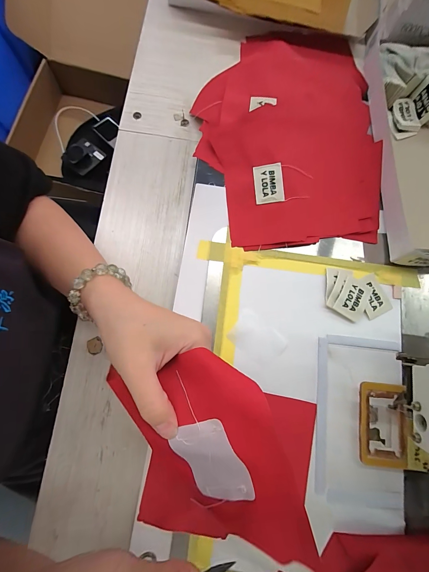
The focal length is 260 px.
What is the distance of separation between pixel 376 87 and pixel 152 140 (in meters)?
0.324

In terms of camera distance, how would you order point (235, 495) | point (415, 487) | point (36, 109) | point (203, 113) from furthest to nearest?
1. point (36, 109)
2. point (203, 113)
3. point (415, 487)
4. point (235, 495)

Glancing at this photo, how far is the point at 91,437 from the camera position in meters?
0.294

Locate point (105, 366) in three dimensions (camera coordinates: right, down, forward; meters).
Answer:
(-0.127, 0.094, 0.309)

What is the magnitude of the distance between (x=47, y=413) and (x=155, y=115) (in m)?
0.421

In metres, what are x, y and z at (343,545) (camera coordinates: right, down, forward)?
(0.131, 0.264, 0.269)

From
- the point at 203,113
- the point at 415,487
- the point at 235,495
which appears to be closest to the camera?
the point at 235,495

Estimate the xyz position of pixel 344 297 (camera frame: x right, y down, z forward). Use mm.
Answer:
(155, 14, 315)

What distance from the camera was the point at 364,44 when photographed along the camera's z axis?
17.32 inches

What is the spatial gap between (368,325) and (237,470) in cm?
23.8

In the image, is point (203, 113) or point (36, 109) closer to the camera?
point (203, 113)

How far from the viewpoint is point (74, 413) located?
297mm

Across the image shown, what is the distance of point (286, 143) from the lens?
337 mm

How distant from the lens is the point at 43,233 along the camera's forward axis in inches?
9.75

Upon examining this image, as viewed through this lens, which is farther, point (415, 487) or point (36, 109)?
point (36, 109)

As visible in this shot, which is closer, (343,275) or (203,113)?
(343,275)

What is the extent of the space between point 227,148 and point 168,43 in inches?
8.40

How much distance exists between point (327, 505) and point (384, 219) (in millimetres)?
340

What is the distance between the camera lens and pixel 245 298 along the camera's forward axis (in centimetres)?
31.7

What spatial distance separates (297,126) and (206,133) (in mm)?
119

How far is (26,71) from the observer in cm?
55.6

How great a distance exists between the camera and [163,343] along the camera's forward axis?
186mm

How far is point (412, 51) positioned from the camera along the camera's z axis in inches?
14.54
